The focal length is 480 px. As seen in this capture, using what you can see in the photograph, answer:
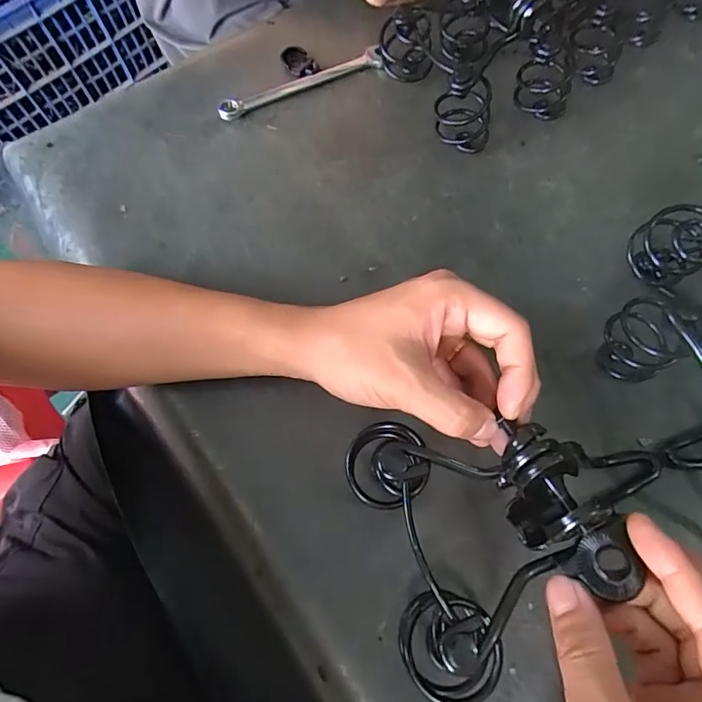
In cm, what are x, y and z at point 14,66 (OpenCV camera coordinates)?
(-75.1, -63.8, 104.1)

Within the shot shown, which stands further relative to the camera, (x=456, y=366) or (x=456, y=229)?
(x=456, y=229)

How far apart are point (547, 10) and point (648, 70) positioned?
5.64 inches

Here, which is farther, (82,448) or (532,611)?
(82,448)

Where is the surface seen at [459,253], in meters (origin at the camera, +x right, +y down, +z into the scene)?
(0.082, -0.074, 0.354)

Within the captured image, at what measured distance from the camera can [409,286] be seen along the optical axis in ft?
0.833

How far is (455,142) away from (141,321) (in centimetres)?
27.9

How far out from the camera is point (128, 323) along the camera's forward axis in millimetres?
288

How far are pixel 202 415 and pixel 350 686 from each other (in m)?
0.177

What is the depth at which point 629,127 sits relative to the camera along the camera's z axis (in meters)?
0.389

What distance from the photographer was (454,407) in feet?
0.775

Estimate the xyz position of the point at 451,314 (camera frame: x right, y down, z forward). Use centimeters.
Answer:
(5.3, -2.0, 25.0)

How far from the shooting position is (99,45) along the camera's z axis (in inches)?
44.10

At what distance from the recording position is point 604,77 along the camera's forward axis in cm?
40.3

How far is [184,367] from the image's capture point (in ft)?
0.976

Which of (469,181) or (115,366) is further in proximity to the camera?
(469,181)

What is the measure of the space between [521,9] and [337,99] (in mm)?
167

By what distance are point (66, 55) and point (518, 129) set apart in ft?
3.871

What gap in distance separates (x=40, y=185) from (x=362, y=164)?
270mm

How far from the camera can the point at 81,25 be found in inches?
41.94

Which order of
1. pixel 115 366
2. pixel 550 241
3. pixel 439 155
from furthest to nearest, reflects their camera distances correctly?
pixel 439 155
pixel 550 241
pixel 115 366

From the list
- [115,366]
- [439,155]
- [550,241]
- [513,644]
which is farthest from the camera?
[439,155]

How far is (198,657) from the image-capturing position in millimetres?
354
